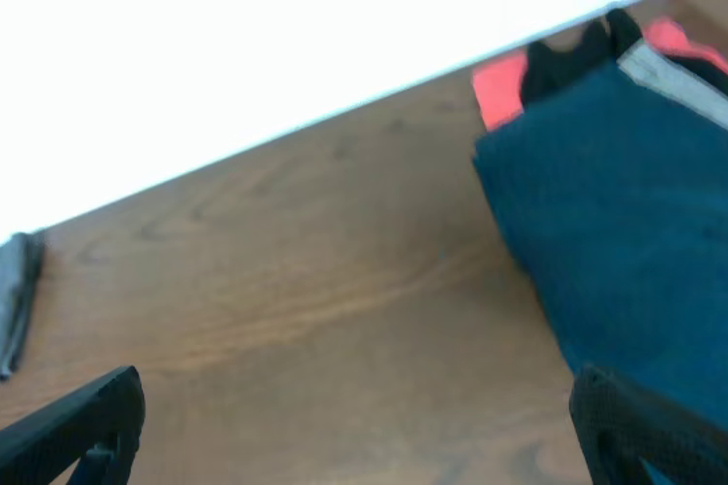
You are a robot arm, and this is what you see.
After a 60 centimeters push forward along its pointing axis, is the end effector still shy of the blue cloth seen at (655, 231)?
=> No.
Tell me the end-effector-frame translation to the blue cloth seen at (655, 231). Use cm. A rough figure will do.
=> 29 centimeters to the right, 10 centimeters down, 32 centimeters forward.
